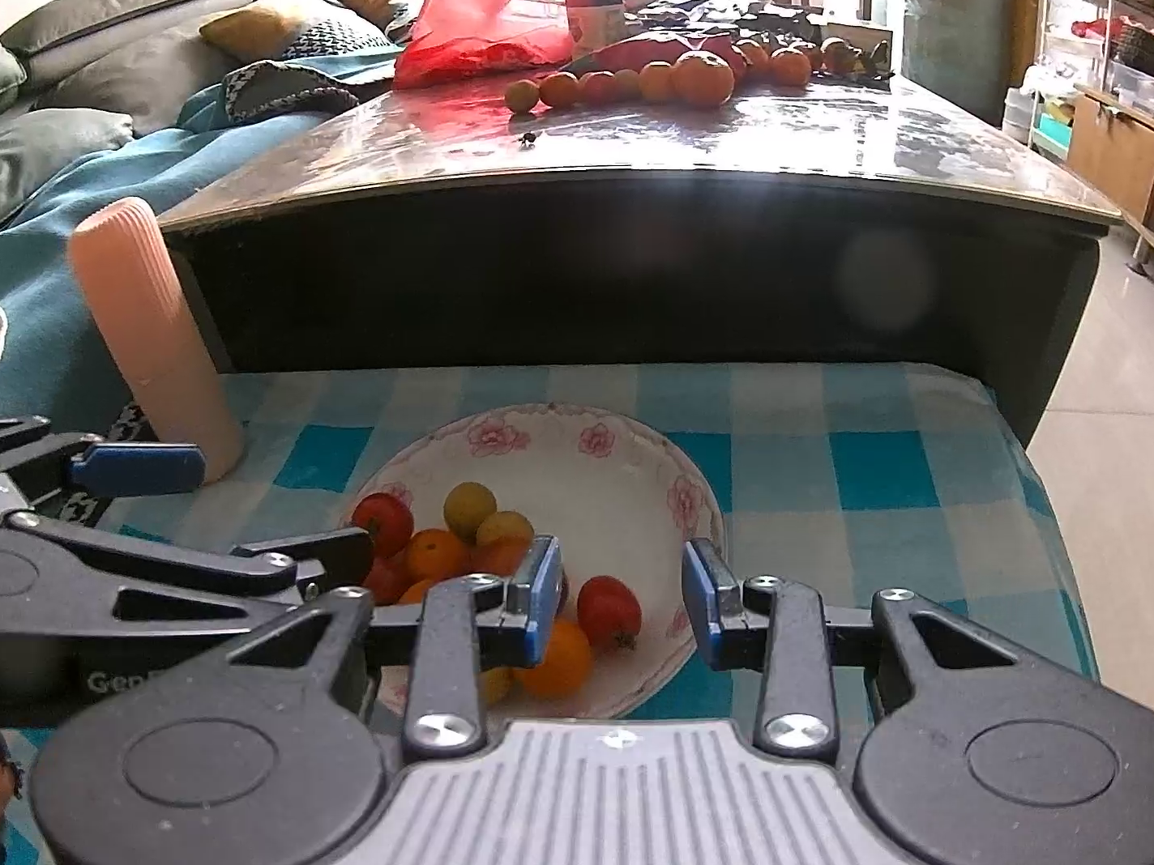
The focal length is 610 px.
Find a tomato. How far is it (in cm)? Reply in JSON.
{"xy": [608, 607], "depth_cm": 23.3}
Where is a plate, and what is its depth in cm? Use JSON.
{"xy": [595, 479], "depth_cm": 31.0}
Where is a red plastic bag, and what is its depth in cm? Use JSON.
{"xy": [491, 15], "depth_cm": 61.0}
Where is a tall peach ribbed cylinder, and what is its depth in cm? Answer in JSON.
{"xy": [117, 253], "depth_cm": 23.2}
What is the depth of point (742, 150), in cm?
30.1
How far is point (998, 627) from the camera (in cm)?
22.8
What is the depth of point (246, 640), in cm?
6.8
